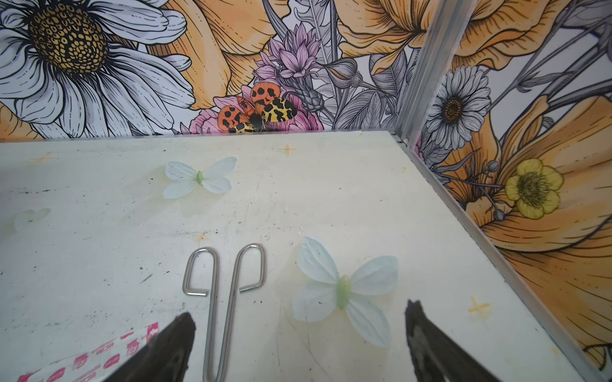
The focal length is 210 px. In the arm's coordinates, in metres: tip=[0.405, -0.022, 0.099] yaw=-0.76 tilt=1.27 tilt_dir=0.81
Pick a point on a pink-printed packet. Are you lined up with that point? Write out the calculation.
Pink-printed packet: pixel (90, 366)
Spot straight below the gripper: (296, 369)
Offset right in the image: about -0.155 m
Offset up in the image: about 0.002 m
Image right, in the arm's axes = (cos(yaw), sin(yaw)) = (cos(-0.76), sin(-0.76)) = (0.725, -0.689)
Image up, in the arm's axes = (-sin(yaw), cos(yaw)) = (0.689, 0.725)
Move = offset right * image right + offset up * image up = -0.155 * (0.725, -0.689) + 0.002 * (0.689, 0.725) = (-0.111, 0.108) m
Goal = tip + move = (0.405, -0.022) + (-0.111, 0.108) = (0.294, 0.086) m
Distance to move = sqrt((-0.111)^2 + 0.108^2) = 0.155 m
Lined up (within 0.02 m)? 0.155 >= 0.02, so no
